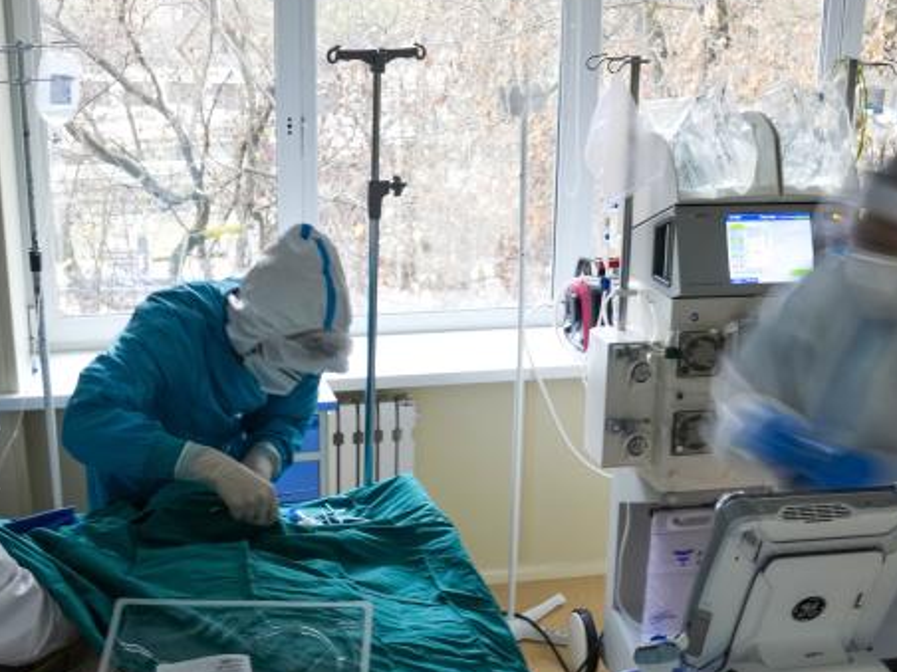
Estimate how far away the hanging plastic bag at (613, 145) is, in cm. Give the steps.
Opposite edges: (615, 77), (615, 202)
Real span ~ 28.9 cm
Span in pixels = 202 - 77 = 125 px
Focal length ~ 1330 px
Distance = focal length * real span / span in pixels = 1330 * 28.9 / 125 = 307.5 cm
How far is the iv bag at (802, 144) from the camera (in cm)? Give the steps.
Opposite edges: (823, 83), (823, 195)
Real span ~ 27.9 cm
Span in pixels = 195 - 83 = 112 px
Distance = focal length * real span / span in pixels = 1330 * 27.9 / 112 = 331.3 cm
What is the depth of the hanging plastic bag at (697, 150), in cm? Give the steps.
Opposite edges: (639, 147), (757, 147)
Real span ~ 27.2 cm
Span in pixels = 757 - 639 = 118 px
Distance = focal length * real span / span in pixels = 1330 * 27.2 / 118 = 306.6 cm
